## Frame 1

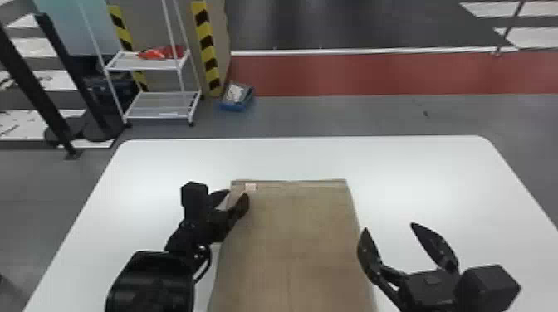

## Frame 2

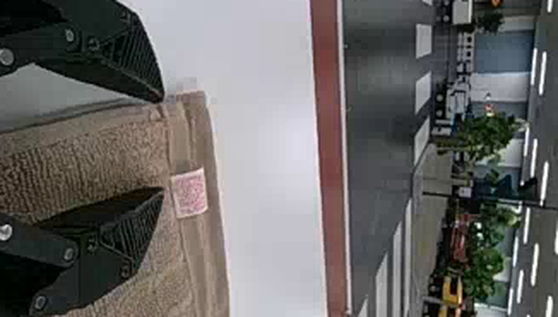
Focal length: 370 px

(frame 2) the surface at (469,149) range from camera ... 8.1 m.
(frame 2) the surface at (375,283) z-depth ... 4.4 m.
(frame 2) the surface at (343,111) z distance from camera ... 3.0 m.
